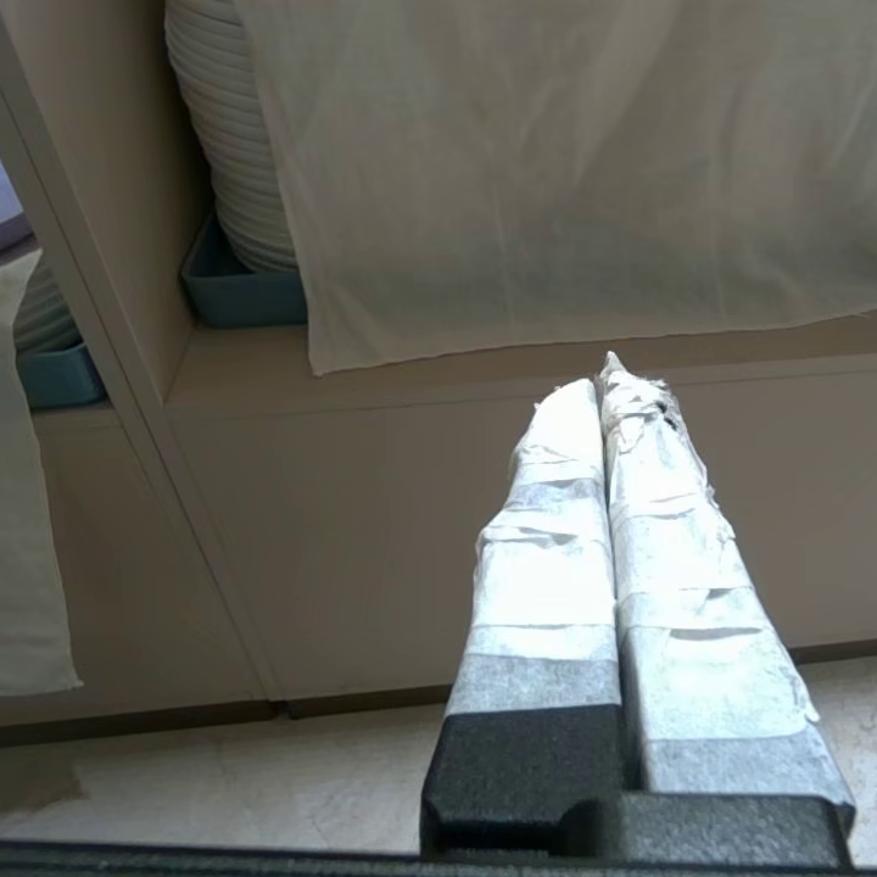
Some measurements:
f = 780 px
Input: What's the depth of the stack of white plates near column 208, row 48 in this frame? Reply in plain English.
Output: Somewhere near 0.459m.
